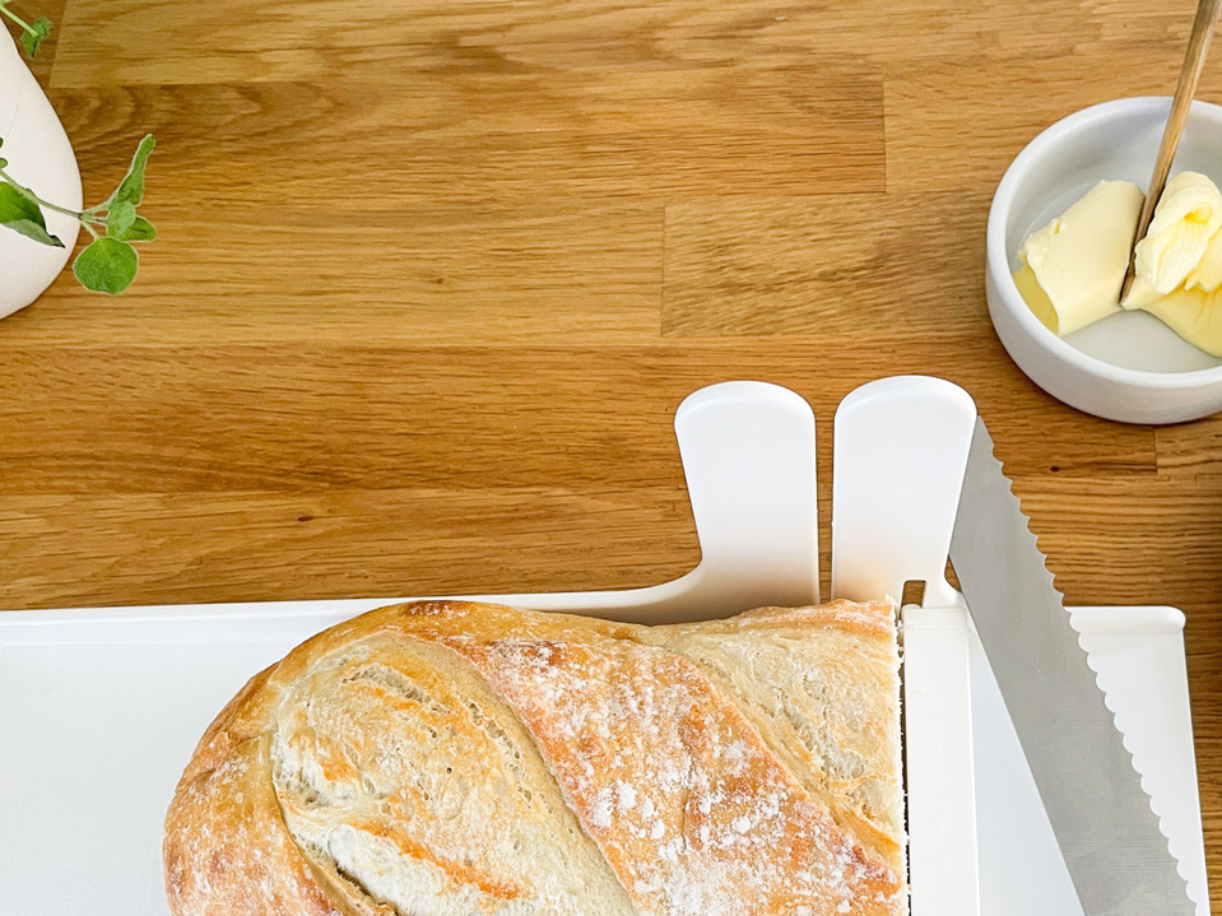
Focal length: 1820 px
[request] What's the straight distance from the pat of butter at (1221, 288) over to the white ceramic butter bowl at (1141, 340)? Roughly is fine. Answer in a sentence.
[reply] I'd say 28 millimetres.
[request] Okay, the pat of butter at (1221, 288) versus the crusty bread loaf at (552, 831): which one's closer to the camera? Answer in a sentence.
[reply] The closer one is the crusty bread loaf.
[request] What's the depth of the white ceramic butter bowl in this frame? Roughly is fine. Answer in a sentence.
[reply] It's roughly 546 millimetres from the lens.
